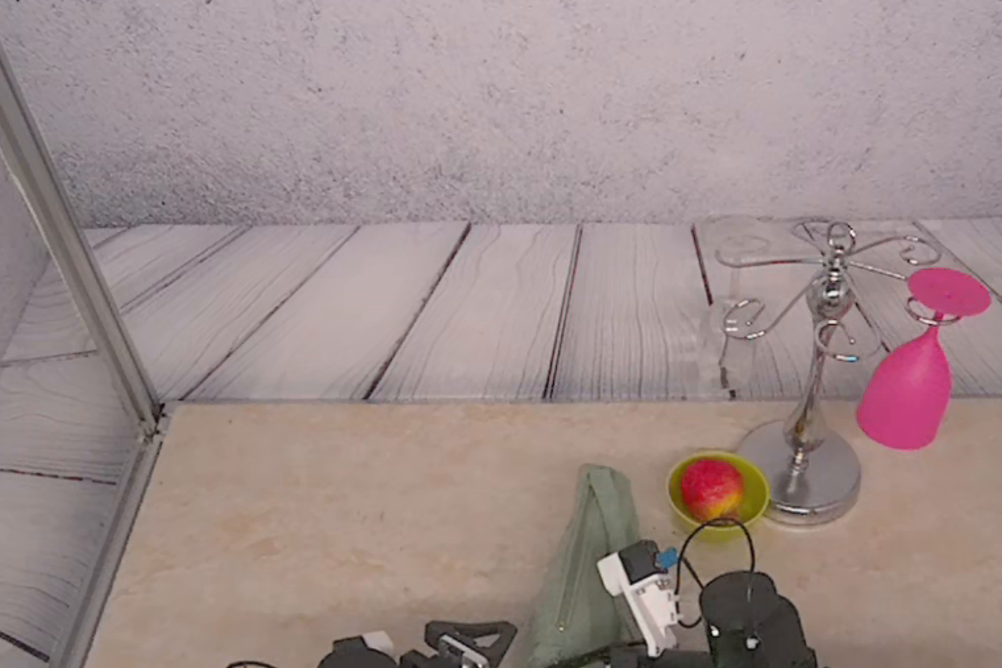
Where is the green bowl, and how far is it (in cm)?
(718, 497), 106.8 cm
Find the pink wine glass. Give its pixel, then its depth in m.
(902, 402), 0.992 m
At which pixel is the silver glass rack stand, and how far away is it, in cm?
(806, 472), 114.8 cm
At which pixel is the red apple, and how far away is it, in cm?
(714, 492), 106.5 cm
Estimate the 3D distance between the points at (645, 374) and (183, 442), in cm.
57.5
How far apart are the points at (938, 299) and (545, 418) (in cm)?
49.9
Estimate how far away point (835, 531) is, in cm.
111.5
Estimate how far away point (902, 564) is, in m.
1.088
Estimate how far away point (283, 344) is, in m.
1.212
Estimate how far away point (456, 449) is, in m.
1.200
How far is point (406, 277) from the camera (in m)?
1.126
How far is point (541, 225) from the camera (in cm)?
108.2
